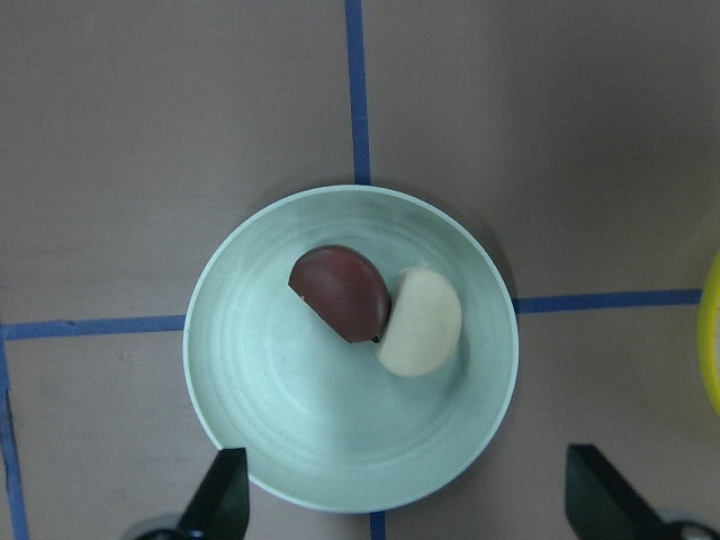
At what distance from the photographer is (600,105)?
317 millimetres

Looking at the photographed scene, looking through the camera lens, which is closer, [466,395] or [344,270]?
[344,270]

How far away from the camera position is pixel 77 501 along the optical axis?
1.138 feet

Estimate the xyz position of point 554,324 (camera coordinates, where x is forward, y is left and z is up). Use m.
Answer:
(0.334, -0.121, -0.036)

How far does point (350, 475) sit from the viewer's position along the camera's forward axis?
33.3 cm

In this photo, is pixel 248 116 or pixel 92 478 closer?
pixel 248 116

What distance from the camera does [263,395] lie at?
0.334 metres

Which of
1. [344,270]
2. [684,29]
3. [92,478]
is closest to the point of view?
[344,270]

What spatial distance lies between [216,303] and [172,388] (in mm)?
70

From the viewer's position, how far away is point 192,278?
32.9 centimetres

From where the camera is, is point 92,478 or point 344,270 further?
point 92,478

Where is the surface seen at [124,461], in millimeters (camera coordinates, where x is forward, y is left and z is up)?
(344, 159, -128)

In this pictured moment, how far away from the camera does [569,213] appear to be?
325 mm

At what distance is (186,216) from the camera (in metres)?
0.324

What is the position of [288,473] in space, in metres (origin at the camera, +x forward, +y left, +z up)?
(0.329, 0.048, -0.129)

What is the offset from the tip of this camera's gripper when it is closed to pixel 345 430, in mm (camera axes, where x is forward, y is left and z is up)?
(178, 24, -47)

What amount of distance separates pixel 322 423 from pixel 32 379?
19.0 centimetres

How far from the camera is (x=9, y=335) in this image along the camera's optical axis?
1.091 feet

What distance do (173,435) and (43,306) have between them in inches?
4.62

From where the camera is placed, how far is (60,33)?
31.0 centimetres

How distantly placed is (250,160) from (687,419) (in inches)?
12.97

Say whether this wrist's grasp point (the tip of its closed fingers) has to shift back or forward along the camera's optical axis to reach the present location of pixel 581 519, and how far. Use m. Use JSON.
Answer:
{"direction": "back", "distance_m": 0.024}

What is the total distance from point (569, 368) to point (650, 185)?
126mm

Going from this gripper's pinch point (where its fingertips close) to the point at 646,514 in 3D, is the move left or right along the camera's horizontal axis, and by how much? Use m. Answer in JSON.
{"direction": "right", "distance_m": 0.049}

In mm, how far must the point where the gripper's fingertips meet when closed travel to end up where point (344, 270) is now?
143

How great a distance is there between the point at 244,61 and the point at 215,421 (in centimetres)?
21.9

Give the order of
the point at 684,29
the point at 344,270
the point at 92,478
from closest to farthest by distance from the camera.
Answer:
the point at 344,270 → the point at 684,29 → the point at 92,478
